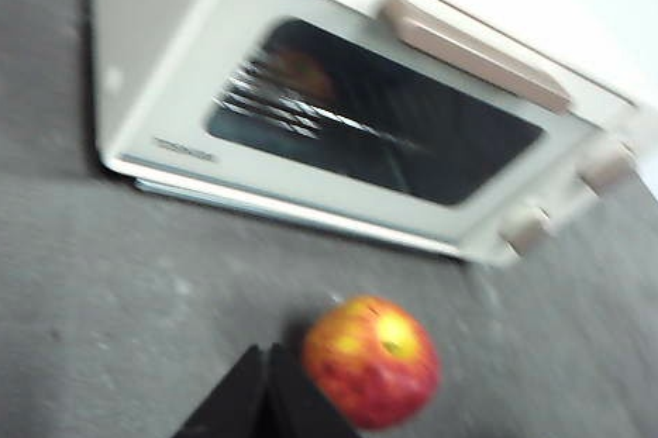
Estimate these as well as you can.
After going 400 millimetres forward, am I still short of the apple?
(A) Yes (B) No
(B) No
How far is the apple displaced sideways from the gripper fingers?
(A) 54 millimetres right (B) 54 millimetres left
(A) 54 millimetres right
